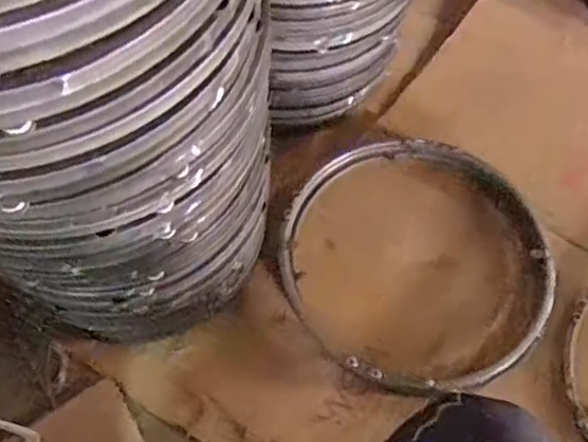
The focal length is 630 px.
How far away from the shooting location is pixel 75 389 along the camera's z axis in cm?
87.0

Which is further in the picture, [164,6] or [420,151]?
[420,151]

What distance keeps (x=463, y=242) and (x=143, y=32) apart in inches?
27.93

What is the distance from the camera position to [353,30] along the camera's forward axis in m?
0.92

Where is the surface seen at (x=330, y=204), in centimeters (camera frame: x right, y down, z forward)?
(5.7, -2.6, 99.6)

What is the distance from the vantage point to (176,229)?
0.59m

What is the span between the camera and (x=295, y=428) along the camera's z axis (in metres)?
0.86

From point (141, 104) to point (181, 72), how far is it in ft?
0.11

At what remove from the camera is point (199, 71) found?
0.44m

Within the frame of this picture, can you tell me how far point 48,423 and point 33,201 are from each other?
51.2 centimetres

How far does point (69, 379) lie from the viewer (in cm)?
86.8

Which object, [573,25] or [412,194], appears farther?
[573,25]

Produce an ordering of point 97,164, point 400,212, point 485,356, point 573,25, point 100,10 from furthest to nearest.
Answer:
1. point 573,25
2. point 400,212
3. point 485,356
4. point 97,164
5. point 100,10

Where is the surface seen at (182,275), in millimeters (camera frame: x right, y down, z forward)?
(-127, 62, 716)

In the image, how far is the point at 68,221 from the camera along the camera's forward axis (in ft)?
1.64

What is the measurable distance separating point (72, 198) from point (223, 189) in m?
0.18

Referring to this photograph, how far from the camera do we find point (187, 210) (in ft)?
1.89

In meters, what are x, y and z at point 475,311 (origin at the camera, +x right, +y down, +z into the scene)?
(0.264, 0.132, 0.935)

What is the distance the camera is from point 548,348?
35.97 inches

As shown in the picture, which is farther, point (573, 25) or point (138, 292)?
point (573, 25)

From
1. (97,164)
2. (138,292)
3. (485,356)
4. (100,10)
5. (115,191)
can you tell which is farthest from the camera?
(485,356)

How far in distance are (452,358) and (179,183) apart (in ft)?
1.75

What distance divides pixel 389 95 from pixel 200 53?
0.75 meters
